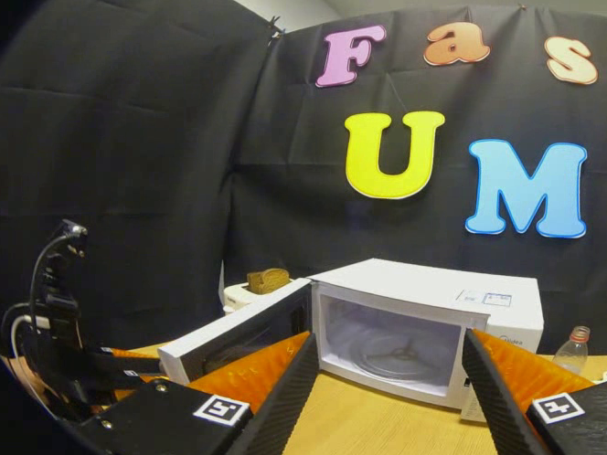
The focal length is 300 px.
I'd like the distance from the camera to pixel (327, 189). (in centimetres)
101.0 cm
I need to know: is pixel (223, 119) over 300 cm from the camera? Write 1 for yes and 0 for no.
0
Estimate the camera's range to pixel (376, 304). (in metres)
0.464 m
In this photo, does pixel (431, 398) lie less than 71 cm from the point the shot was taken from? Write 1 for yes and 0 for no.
1
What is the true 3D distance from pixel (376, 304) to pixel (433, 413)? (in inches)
10.0 in
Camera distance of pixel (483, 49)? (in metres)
0.671 m
